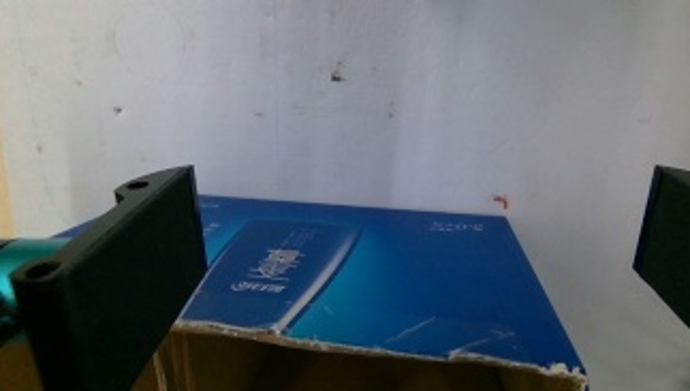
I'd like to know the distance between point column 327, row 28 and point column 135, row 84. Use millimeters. 137mm or so.
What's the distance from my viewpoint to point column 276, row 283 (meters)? 0.203m.
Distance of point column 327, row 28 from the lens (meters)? Its depth is about 0.291m.
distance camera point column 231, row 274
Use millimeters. Depth: 209mm.
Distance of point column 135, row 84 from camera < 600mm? yes
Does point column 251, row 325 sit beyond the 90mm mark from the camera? yes
